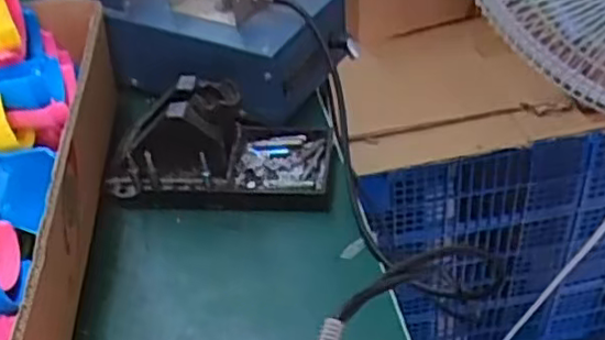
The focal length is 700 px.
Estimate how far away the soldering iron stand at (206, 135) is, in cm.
48.7
